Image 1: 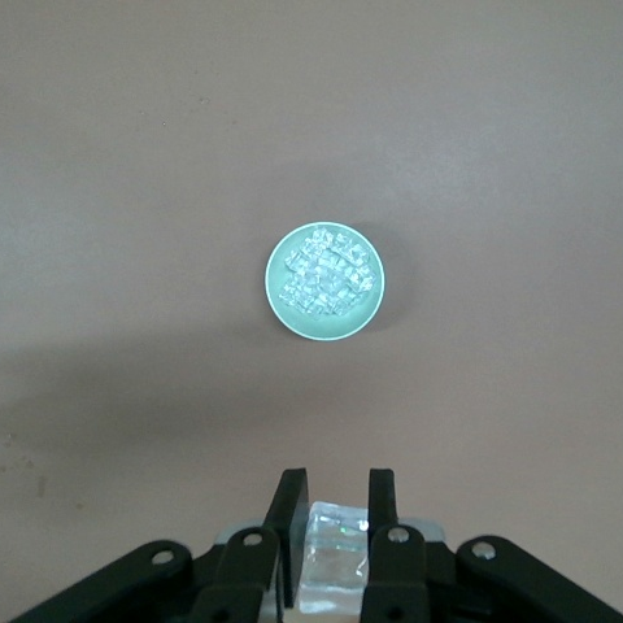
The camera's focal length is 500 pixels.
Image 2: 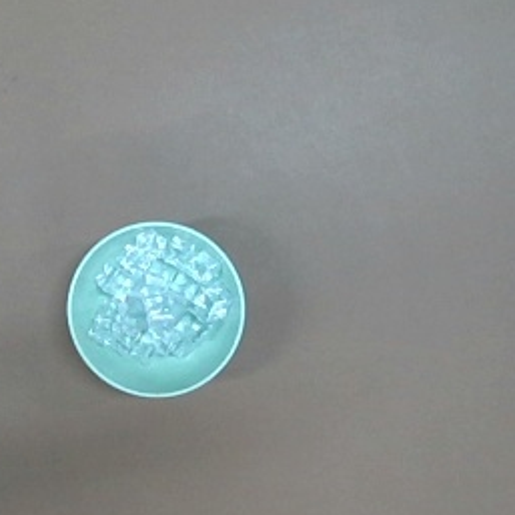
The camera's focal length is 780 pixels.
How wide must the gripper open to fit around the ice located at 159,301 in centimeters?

Approx. 11.0 centimeters.

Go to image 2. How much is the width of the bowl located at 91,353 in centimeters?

Approx. 13.8 centimeters.

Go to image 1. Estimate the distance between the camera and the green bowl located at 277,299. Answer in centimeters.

Approx. 58.5 centimeters.

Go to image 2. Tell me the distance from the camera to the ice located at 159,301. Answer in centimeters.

Approx. 61.4 centimeters.

